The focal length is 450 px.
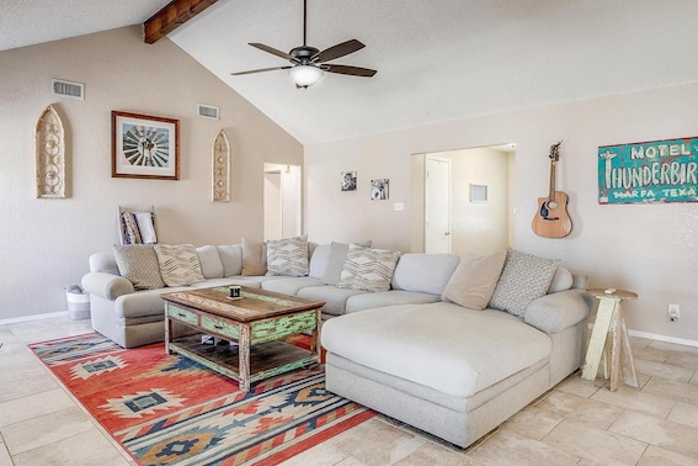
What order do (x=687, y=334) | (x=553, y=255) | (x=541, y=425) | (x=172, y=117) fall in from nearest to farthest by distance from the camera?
(x=541, y=425)
(x=687, y=334)
(x=553, y=255)
(x=172, y=117)

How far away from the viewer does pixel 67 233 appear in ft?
16.6

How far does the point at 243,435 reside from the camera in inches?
92.0

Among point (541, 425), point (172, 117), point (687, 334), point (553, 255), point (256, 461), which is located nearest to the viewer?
point (256, 461)

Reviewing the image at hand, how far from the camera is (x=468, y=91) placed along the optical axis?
5.13 meters

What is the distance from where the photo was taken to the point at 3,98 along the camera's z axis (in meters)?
4.53

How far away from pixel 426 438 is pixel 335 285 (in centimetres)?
228

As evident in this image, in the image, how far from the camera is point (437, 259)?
4.15m

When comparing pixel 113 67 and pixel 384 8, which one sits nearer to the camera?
pixel 384 8

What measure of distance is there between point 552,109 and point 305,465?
14.3 ft

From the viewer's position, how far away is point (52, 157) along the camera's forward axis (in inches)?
193

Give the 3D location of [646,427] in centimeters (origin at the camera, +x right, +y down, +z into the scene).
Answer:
(162, 105, 253)

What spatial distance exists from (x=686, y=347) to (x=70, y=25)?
260 inches

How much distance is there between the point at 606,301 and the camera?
3093 millimetres

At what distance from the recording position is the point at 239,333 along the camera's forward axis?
9.51 feet

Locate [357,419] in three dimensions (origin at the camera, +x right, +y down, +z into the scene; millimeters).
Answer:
(46, 1034, 2528)

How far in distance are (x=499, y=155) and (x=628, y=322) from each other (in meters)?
4.47

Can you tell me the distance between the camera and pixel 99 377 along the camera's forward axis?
311cm

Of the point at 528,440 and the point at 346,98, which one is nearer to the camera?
the point at 528,440

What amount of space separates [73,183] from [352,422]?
4416 millimetres

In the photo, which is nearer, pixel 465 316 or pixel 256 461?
pixel 256 461

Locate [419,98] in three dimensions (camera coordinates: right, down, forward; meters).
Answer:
(0.86, -1.66, 5.53)

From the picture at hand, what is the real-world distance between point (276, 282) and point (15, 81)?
348cm
